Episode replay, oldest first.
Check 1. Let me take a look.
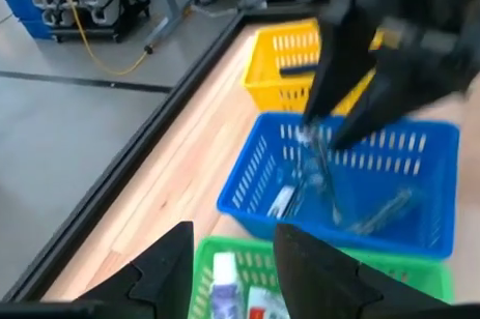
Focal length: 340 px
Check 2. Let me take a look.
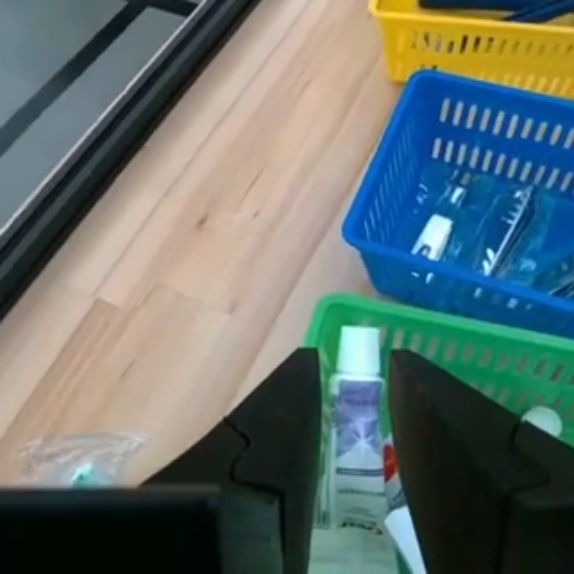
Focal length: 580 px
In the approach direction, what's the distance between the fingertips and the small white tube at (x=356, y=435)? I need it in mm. 88 millimetres
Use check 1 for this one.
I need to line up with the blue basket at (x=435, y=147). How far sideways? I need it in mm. 164 millimetres to the right
